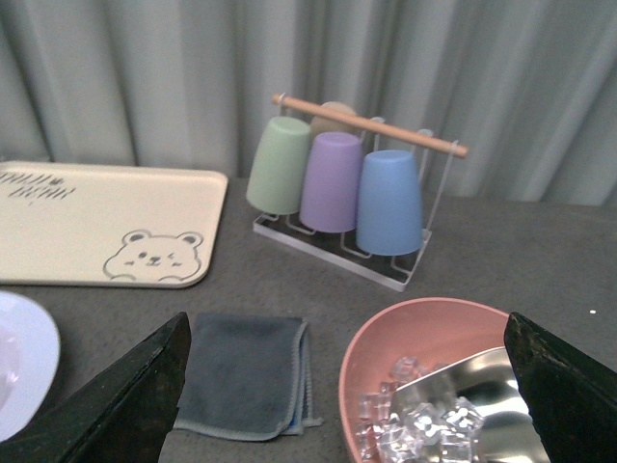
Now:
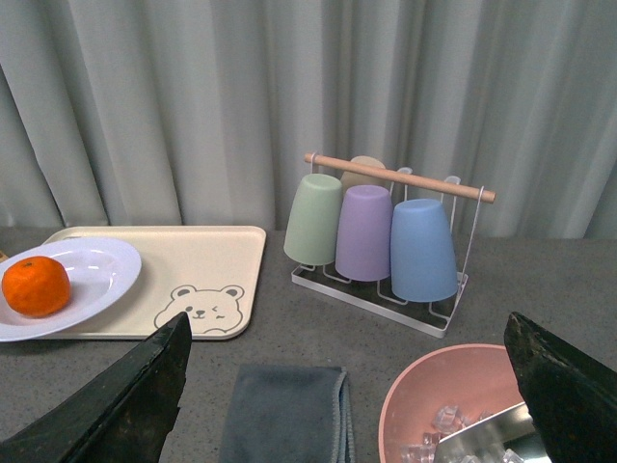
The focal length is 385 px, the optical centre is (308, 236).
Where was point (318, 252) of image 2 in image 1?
[282, 201]
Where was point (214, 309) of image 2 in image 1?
[170, 256]
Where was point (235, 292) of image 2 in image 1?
[193, 240]
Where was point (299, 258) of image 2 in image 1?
[262, 207]
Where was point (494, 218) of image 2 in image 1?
[459, 177]
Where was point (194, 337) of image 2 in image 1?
[147, 284]
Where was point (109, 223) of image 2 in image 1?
[51, 159]
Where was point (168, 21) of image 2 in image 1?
out of view
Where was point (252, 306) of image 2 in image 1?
[211, 254]
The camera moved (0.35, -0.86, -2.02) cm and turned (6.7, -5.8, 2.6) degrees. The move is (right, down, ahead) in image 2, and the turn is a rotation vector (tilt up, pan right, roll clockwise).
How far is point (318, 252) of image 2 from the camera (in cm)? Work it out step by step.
Match in image 1: (282, 201)
Lens distortion: small
With the camera's turn undone = (282, 201) rotated by (-6.7, 5.8, -2.6) degrees = (321, 246)
Disparity in y = 246 − 252 = -6 px, too small to triangulate
Depth by eye ≈ 51.0 cm
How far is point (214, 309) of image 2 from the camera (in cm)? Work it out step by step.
Match in image 1: (170, 256)
Lens distortion: small
With the camera's turn undone = (170, 256) rotated by (-6.7, 5.8, -2.6) degrees = (213, 306)
Disparity in y = 306 − 309 = -3 px, too small to triangulate
Depth by eye ≈ 52.5 cm
